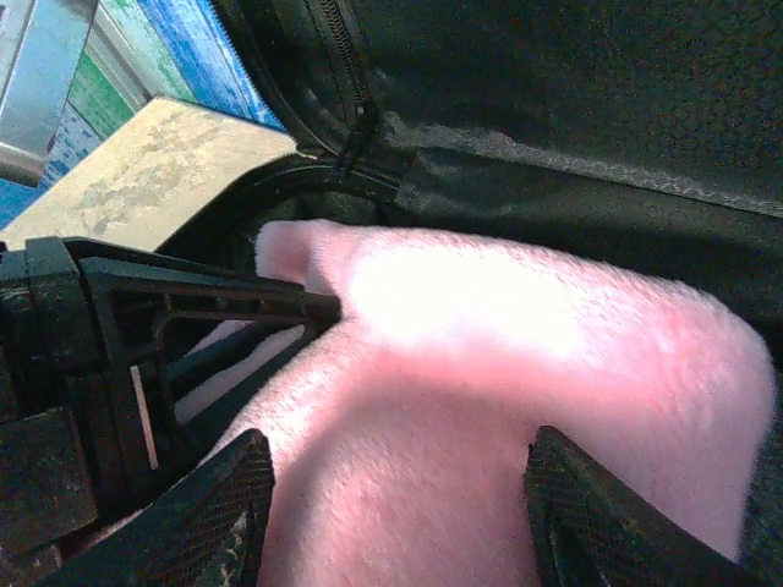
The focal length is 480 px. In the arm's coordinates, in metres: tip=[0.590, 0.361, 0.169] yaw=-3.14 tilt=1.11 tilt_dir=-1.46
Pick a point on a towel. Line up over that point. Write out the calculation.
Towel: at (471, 341)
Spot straight below the gripper: (412, 470)
Error right in the image ~ 0.016 m
Error up in the image ~ 0.036 m
Image right, in the arm's axes = (cos(yaw), sin(yaw)) = (cos(-3.14), sin(-3.14)) = (-1.000, -0.002)
Image up, in the arm's axes = (-sin(yaw), cos(yaw)) = (0.002, -1.000)
Move = error right * image right + error up * image up = 0.016 * (-1.000, -0.002) + 0.036 * (0.002, -1.000) = (-0.016, -0.036) m
Goal = tip + move = (0.590, 0.361) + (-0.016, -0.036) = (0.574, 0.325) m
Distance to move = sqrt((-0.016)**2 + (-0.036)**2) = 0.039 m
Lined up to begin with (within 0.02 m)? 0.039 >= 0.02, so no
